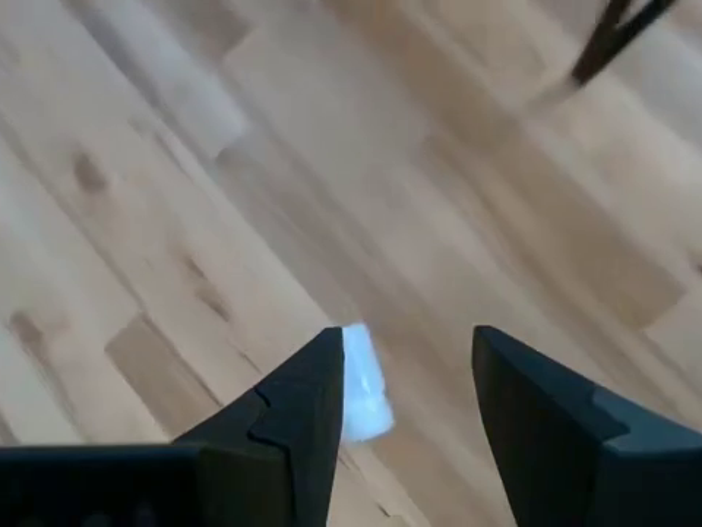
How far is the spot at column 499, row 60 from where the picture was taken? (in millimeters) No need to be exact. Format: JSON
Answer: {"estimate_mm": 289}
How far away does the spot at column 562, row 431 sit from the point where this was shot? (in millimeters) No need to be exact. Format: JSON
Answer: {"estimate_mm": 65}
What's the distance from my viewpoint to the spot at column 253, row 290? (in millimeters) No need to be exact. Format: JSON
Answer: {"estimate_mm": 308}
